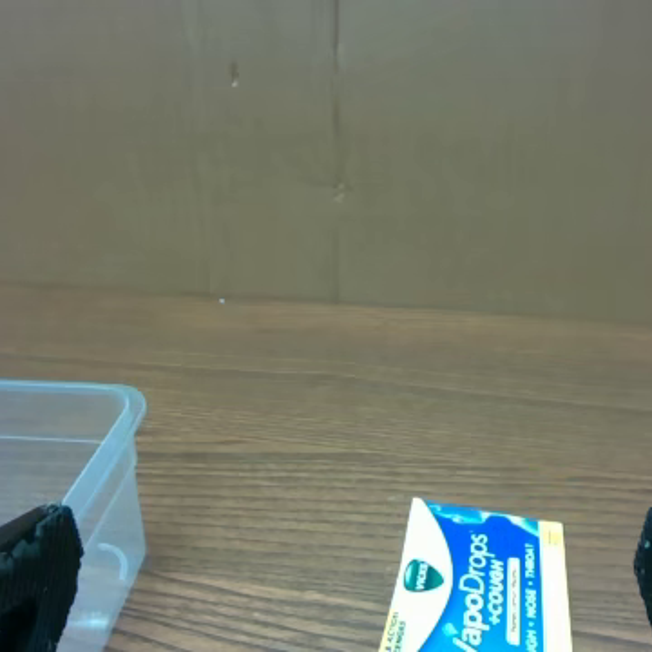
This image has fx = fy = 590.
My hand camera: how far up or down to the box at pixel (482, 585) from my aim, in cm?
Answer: down: 15.5
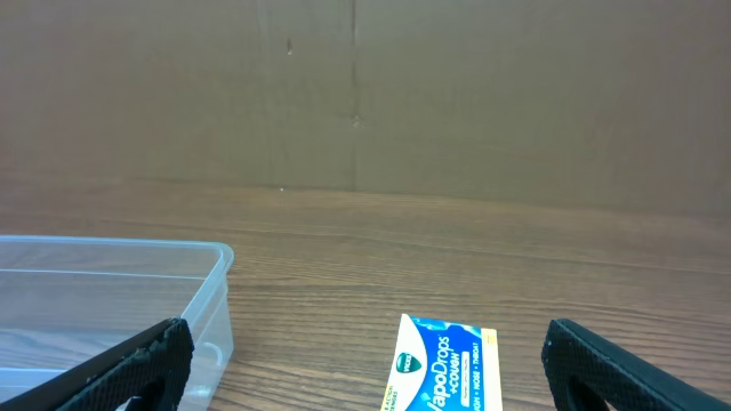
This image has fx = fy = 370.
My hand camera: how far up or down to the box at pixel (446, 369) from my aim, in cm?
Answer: down: 15.5
